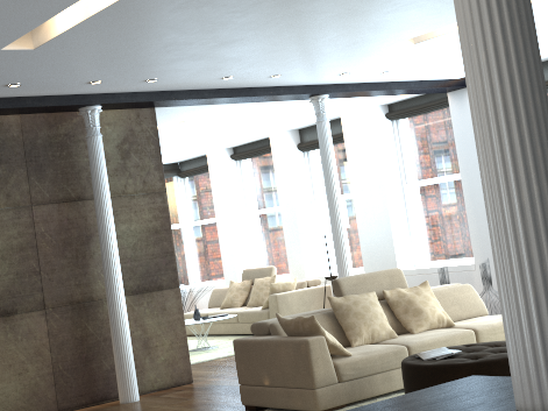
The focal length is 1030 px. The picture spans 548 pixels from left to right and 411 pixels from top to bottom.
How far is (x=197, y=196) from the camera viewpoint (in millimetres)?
18993

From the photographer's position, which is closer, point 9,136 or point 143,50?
point 143,50

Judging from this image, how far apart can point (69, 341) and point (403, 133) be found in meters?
6.50

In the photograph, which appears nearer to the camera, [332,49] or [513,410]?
[513,410]

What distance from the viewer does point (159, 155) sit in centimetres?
1077

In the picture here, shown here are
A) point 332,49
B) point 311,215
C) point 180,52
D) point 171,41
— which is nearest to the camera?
point 171,41

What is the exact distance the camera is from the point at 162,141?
49.6ft

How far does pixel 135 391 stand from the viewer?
9.95 m

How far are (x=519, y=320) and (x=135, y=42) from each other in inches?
236

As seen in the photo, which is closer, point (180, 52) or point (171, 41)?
point (171, 41)

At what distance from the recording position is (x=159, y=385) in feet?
34.4

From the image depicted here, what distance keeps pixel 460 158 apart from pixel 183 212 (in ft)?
23.5

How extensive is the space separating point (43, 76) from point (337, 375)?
3469 millimetres

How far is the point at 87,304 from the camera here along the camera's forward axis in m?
10.1

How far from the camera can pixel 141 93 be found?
10213 mm

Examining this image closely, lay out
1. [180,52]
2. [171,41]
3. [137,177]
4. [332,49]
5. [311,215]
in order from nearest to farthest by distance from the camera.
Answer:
1. [171,41]
2. [180,52]
3. [332,49]
4. [137,177]
5. [311,215]

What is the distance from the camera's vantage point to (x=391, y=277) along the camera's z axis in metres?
9.35

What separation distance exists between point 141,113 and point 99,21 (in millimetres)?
3768

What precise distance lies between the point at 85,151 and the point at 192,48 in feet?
7.71

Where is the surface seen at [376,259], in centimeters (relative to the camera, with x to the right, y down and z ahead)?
(144, 75, 1480)

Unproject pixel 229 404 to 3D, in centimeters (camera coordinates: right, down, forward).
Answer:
(-39, 172, 898)

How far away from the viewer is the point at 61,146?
33.1ft

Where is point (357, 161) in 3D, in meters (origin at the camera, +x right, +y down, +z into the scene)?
(1.19, -0.64, 14.90)
